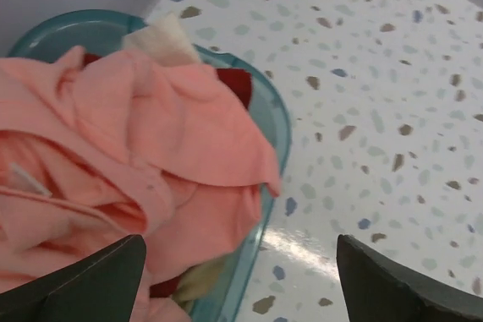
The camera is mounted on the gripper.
In the image, does the gripper appear to the left of the cloth at (127,138)? (Y/N)
N.

Is the teal basket at (98,30) positioned on the right of my jaws? (Y/N)
N.

Should the teal basket at (98,30) go down or up in the frame in order to reach the cloth at (127,138)?
Down.

